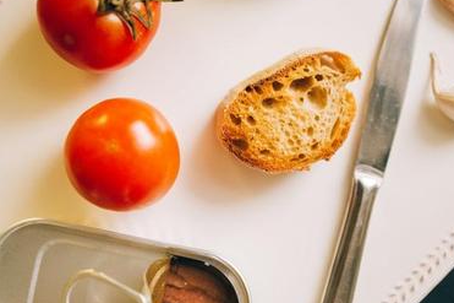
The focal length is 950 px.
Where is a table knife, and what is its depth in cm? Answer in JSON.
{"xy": [373, 157], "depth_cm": 42.9}
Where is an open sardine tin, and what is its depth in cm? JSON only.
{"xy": [114, 301], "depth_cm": 40.5}
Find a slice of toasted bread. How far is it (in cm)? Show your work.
Position in the image: (290, 112)
Endpoints: (228, 149), (359, 71)
Size in the image = √((359 − 228)² + (149 − 71)²) = 152 px
Real size ≈ 6.6 cm
Distance = focal length × real size ÷ size in the image = 950 × 6.6 ÷ 152 = 41.2 cm
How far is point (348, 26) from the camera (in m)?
0.432
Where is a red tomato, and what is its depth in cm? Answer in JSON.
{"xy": [100, 7], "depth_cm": 37.6}
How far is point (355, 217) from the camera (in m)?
0.429
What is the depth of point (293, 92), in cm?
41.4
